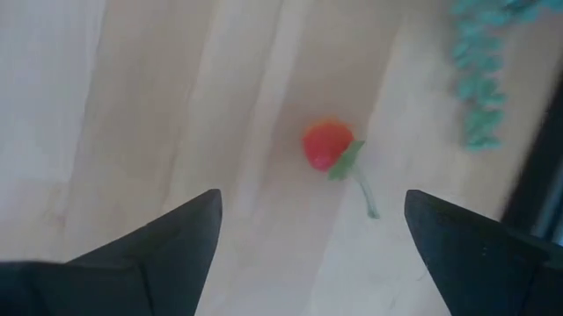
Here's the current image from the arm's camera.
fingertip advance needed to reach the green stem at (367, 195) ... 5.0 cm
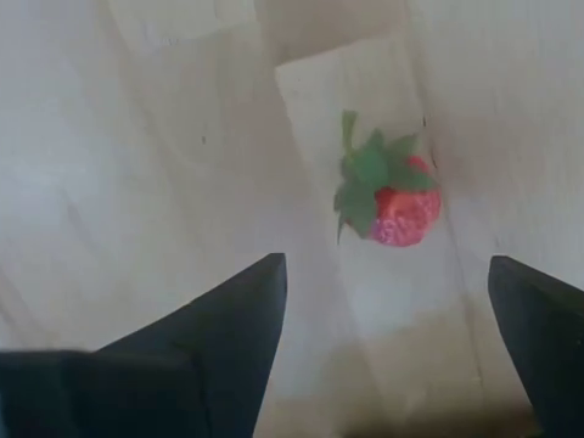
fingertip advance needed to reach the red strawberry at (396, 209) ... 1.6 cm
